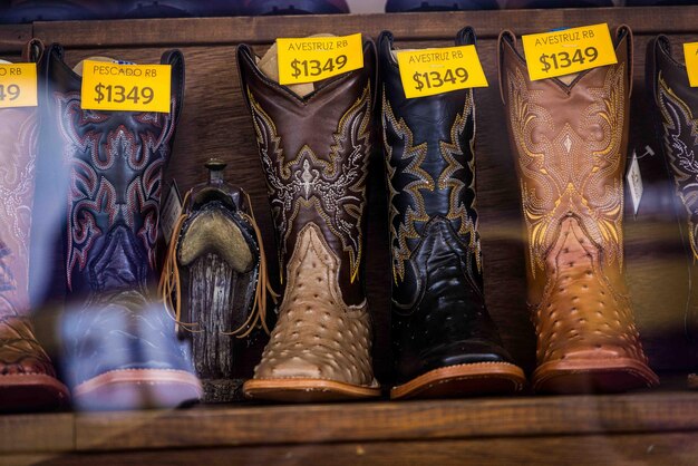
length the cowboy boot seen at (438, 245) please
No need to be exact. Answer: 0.3 meters
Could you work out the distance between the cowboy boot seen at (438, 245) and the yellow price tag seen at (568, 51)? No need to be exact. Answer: 0.2 meters
